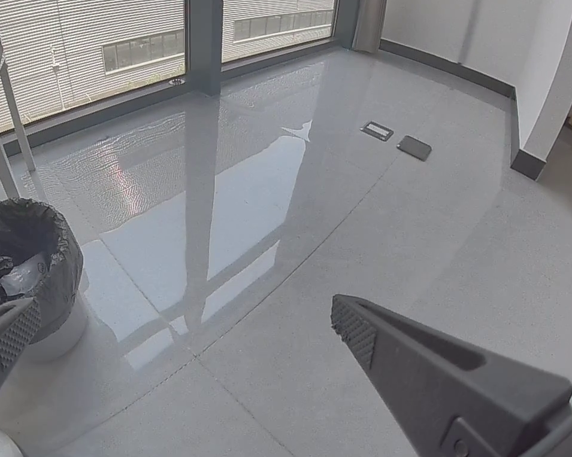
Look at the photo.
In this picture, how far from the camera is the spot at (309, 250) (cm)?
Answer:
About 80.2 cm
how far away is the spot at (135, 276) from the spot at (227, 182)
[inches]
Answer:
About 15.8 in
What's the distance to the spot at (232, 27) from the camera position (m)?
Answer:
About 1.338 m
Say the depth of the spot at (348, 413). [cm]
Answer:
About 57.7 cm
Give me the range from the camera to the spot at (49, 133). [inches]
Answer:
About 32.8 in
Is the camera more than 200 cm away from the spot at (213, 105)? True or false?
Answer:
False
